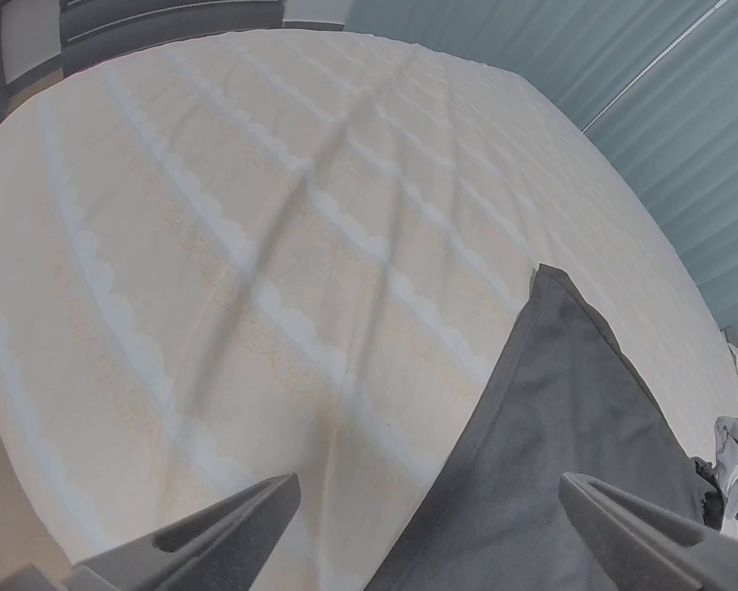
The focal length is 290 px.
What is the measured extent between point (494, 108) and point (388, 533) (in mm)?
650

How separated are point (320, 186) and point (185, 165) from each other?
98 mm

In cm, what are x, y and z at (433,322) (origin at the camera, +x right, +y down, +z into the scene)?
(4.2, 1.7, 18.3)

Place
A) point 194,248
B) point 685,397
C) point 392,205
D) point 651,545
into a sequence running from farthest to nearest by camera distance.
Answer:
point 685,397 → point 392,205 → point 194,248 → point 651,545

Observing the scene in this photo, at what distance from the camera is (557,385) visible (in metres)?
0.182

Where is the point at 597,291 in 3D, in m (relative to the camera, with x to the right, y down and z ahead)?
(0.278, -0.014, 0.282)

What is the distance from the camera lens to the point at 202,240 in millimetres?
162

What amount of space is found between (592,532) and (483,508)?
0.323ft

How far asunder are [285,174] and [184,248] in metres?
0.088

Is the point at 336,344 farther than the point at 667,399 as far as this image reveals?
No

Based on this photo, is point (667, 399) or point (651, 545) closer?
point (651, 545)

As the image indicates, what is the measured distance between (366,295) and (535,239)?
0.216m

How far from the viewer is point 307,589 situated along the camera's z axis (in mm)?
91

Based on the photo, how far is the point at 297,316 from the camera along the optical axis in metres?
0.158

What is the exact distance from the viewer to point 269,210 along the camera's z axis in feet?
0.604

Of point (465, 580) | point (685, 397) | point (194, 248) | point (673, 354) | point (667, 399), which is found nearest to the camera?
point (465, 580)

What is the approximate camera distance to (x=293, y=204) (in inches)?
7.55

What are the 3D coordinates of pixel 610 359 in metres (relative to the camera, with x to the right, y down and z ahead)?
(0.242, 0.058, 0.219)

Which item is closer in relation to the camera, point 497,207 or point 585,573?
point 585,573

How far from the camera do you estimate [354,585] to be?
3.79 inches

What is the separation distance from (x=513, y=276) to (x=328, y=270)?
16.0 cm

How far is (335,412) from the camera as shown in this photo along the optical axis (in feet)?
0.454

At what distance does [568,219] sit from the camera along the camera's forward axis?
0.343m
